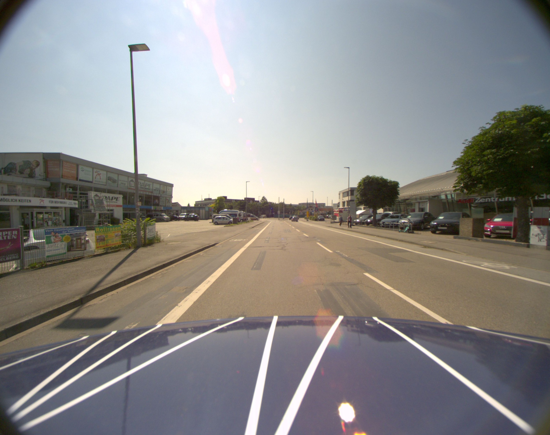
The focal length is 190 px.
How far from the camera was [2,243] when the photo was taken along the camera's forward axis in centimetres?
476

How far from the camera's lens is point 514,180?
9.12 m

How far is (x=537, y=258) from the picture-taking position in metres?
7.46

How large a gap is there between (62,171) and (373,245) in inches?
1631

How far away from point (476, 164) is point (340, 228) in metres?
15.9

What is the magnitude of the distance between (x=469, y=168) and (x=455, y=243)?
417cm

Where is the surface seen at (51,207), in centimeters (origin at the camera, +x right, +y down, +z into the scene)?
(-2563, -137, 2199)

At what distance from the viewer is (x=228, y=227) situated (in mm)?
27654

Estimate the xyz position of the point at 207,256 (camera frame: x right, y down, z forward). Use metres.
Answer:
(-3.14, 1.67, 8.81)

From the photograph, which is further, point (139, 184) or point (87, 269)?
point (139, 184)

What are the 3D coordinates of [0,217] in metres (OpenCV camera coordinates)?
(-26.55, -0.24, 18.60)

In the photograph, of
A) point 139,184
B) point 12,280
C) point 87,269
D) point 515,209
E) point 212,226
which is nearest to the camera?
point 12,280

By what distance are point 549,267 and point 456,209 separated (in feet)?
69.3

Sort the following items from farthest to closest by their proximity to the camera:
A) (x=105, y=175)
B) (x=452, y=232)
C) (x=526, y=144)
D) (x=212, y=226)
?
1. (x=105, y=175)
2. (x=212, y=226)
3. (x=452, y=232)
4. (x=526, y=144)

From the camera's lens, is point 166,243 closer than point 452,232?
Yes

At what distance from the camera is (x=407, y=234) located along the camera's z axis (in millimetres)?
15827

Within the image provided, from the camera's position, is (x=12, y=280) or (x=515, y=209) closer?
(x=12, y=280)

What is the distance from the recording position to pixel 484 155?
9.16m

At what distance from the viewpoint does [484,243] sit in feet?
34.5

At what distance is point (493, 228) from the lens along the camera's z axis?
12.0 metres

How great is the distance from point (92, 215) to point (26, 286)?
3008cm

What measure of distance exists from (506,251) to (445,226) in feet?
21.0

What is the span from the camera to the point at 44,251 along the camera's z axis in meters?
5.65
